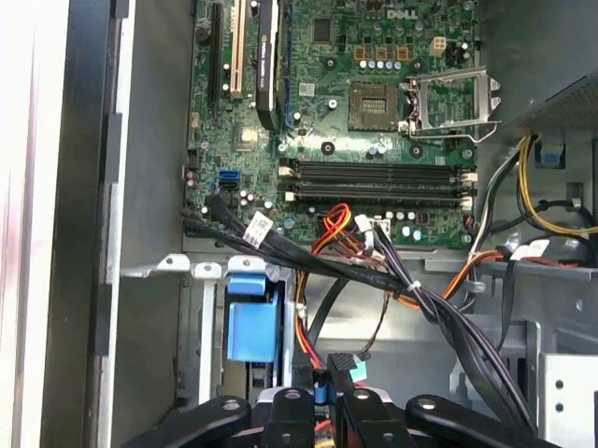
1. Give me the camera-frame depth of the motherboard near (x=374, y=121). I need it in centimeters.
It's 31.5 cm away.
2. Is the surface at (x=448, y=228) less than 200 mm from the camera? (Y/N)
N
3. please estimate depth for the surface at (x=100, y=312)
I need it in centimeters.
I'd estimate 16.1 cm.
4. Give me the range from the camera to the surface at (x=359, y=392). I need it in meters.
The depth is 0.117 m.
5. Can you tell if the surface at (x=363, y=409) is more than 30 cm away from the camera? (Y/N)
N
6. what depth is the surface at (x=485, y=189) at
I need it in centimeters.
Maybe 31.9 cm.
